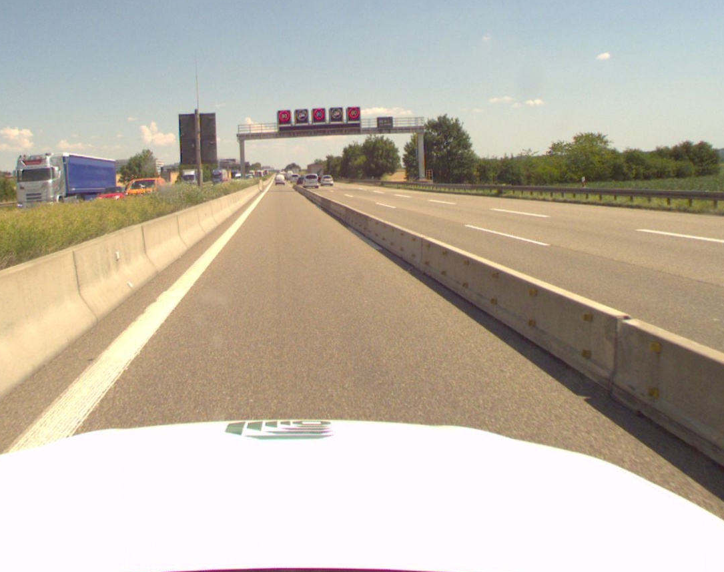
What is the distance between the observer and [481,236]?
1679 centimetres

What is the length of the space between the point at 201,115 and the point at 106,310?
25.1 meters

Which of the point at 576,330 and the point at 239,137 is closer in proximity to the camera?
the point at 576,330

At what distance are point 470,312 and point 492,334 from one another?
977 millimetres

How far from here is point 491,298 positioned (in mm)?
7032

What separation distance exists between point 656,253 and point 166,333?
10.1m

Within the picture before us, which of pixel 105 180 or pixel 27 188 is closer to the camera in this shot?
pixel 27 188

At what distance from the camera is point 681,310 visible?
785cm

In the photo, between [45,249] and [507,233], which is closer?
[45,249]

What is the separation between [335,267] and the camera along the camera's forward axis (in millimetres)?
11240

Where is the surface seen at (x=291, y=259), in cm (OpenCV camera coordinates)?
(-139, -50, 1223)

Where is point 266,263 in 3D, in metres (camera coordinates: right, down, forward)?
(-1.81, -0.42, 11.92)

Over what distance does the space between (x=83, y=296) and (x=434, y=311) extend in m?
3.89

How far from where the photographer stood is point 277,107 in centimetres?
6825

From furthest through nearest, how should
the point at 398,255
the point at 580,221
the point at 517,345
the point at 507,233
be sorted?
the point at 580,221, the point at 507,233, the point at 398,255, the point at 517,345

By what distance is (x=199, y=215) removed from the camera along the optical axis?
16898mm

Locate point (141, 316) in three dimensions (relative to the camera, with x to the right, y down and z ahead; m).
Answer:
(-2.52, 0.35, 7.21)

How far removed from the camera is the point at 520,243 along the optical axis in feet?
49.1

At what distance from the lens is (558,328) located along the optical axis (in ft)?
18.9

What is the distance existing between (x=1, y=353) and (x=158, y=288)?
429 centimetres

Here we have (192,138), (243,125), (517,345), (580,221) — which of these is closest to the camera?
(517,345)

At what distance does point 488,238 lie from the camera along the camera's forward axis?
16095 mm

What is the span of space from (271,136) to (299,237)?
182ft
